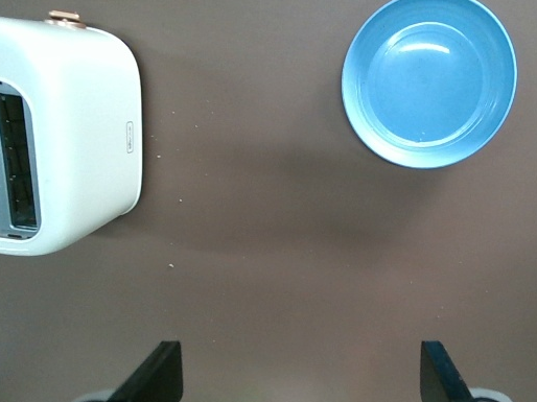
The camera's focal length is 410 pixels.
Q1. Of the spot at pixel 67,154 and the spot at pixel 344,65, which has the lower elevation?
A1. the spot at pixel 344,65

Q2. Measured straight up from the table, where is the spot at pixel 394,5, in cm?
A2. 1.9 centimetres

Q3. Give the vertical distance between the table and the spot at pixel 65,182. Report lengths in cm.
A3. 15.5 centimetres

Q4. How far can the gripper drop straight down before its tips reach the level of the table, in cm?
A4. 37.3 centimetres

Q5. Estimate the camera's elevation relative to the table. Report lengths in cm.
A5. 51.0 centimetres

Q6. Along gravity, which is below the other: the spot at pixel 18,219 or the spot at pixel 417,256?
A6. the spot at pixel 417,256

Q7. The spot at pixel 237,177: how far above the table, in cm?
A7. 0.0 centimetres

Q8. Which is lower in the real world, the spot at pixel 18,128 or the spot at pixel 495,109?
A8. the spot at pixel 495,109

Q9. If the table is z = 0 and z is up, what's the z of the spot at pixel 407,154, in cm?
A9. 1.8 centimetres

